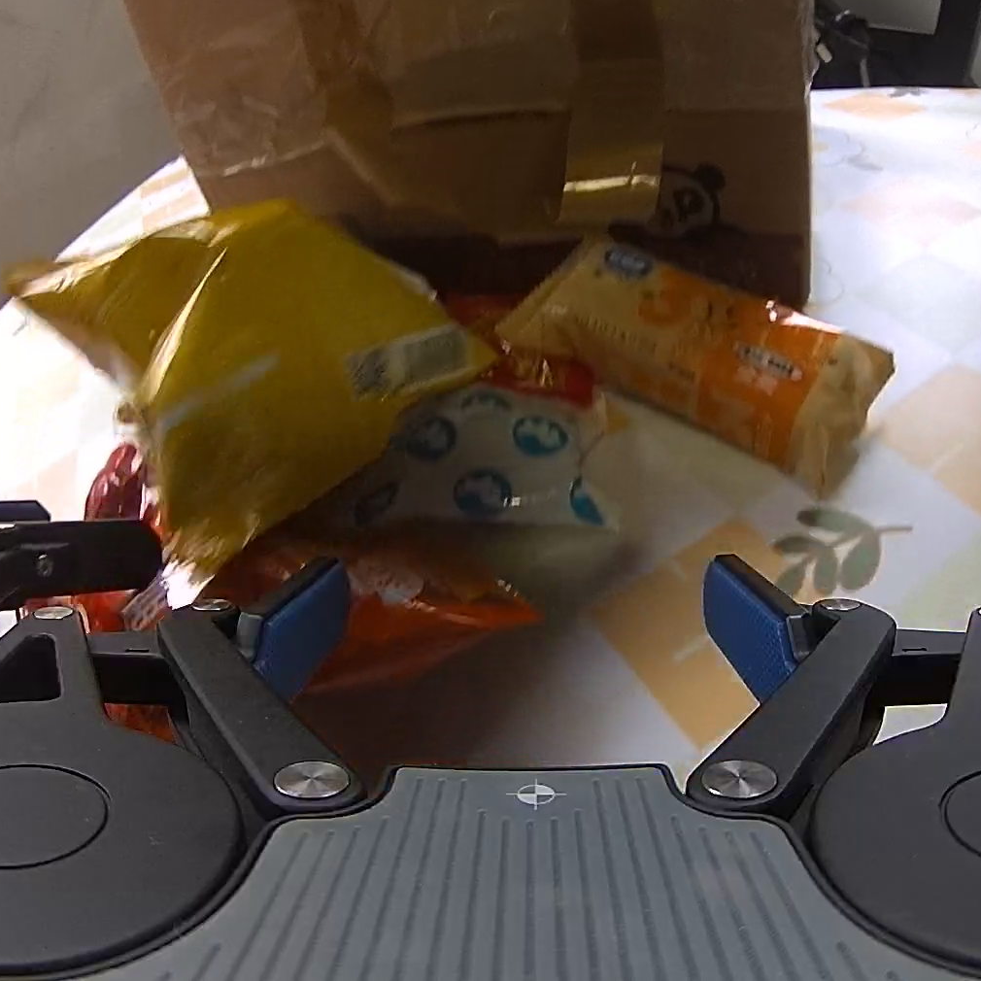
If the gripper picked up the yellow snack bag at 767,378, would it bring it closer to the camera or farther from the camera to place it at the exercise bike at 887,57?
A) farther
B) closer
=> A
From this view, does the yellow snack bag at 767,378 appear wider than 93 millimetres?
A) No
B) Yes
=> A
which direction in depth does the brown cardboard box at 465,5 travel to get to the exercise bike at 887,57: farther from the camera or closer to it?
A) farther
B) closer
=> A
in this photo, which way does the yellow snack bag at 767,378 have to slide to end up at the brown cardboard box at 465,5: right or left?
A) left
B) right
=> A
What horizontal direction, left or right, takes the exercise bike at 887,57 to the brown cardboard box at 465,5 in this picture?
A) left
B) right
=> A
